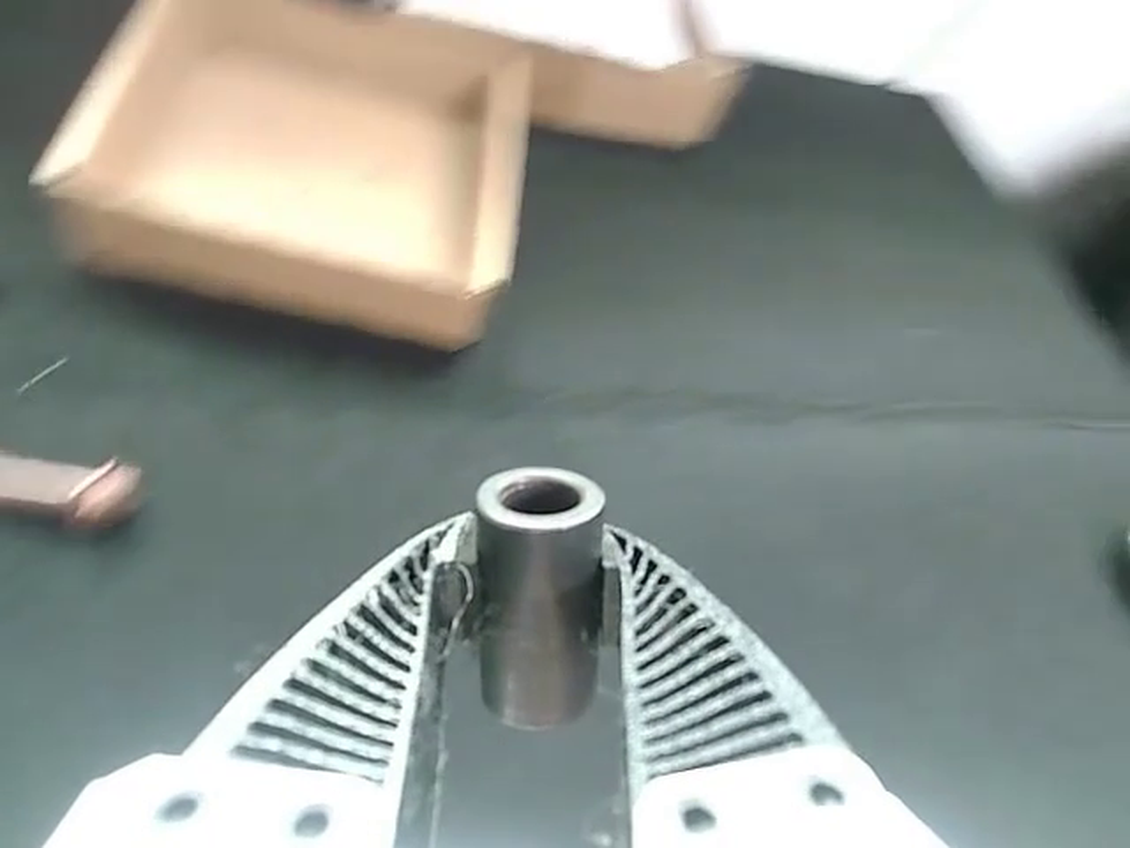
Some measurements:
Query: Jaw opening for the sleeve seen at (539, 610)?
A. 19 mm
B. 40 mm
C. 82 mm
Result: A
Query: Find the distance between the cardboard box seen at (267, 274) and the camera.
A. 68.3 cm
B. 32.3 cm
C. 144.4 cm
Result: B
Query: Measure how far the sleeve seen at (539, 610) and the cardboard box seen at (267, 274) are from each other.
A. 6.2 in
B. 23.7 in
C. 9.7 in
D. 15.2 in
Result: C
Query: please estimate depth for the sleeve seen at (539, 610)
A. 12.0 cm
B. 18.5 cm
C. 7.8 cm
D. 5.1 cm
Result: A
